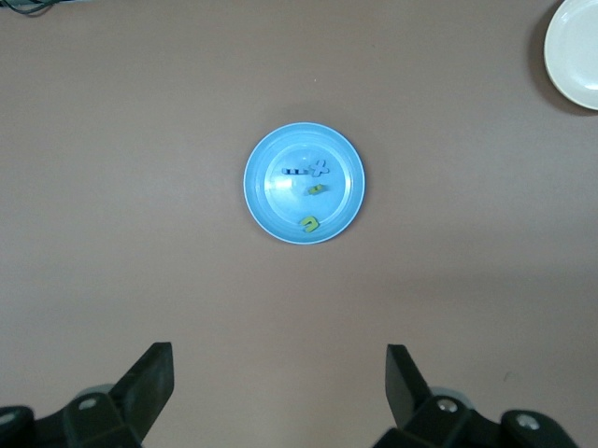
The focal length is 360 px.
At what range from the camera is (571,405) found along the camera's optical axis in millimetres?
614

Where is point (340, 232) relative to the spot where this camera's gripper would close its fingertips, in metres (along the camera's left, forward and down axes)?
(-0.076, 0.457, -0.054)

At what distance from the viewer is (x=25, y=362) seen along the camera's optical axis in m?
0.68

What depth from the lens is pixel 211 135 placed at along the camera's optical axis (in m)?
0.63

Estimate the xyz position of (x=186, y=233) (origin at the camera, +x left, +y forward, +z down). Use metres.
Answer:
(0.205, 0.642, 0.010)

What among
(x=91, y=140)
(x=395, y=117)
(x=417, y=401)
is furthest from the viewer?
(x=91, y=140)

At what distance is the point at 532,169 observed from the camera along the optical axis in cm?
59.2

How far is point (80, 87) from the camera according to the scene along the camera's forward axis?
637 mm

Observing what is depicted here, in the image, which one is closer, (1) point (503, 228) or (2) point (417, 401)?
(2) point (417, 401)

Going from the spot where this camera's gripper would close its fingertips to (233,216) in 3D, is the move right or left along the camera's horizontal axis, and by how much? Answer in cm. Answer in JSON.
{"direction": "left", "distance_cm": 11.0}

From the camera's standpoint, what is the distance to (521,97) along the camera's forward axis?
586 millimetres

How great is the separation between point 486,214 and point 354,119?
0.27 m

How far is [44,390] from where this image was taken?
68.4cm

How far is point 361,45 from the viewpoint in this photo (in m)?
0.60

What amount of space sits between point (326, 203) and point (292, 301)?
18.0 cm

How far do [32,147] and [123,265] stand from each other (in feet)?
0.89

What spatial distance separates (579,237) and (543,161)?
141 millimetres

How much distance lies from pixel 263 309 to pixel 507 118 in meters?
0.52

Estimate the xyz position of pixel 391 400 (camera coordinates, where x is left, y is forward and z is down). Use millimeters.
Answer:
(-35, 140, 67)

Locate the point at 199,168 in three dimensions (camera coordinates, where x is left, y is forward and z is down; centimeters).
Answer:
(17.9, 63.2, -10.4)

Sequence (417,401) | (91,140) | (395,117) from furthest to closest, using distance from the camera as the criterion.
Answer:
(91,140), (395,117), (417,401)

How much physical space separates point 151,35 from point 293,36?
0.812 feet

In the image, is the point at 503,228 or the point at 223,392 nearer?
the point at 503,228

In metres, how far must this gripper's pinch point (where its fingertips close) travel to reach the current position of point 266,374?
0.53

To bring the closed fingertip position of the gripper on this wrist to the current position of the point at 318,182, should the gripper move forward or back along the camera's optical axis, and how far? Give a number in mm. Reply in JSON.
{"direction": "forward", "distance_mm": 448}

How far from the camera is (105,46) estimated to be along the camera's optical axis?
630 mm

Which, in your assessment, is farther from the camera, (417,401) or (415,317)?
(415,317)
